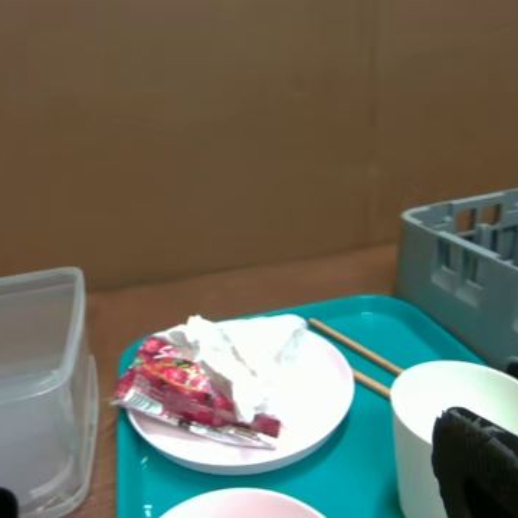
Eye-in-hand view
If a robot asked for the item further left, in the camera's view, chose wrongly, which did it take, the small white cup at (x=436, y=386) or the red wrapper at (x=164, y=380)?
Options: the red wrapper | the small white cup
the small white cup
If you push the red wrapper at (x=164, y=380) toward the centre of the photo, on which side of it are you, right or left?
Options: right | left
left
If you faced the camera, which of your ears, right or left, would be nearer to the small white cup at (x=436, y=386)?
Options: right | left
left
